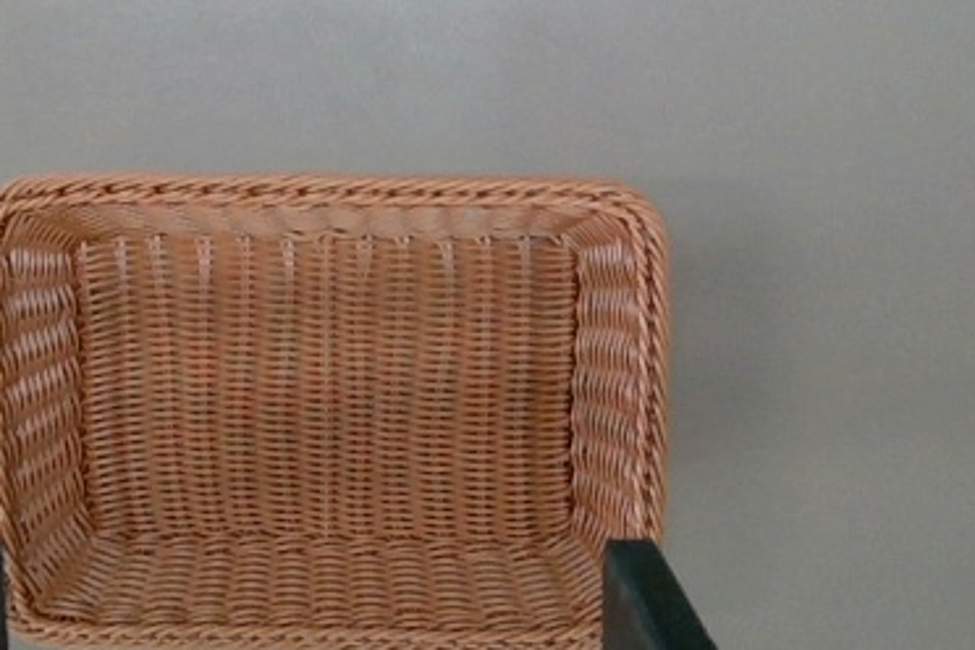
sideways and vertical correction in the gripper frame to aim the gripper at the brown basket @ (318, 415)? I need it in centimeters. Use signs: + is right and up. [-1.9, -10.2]
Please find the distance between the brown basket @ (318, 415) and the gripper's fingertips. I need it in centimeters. 40.1
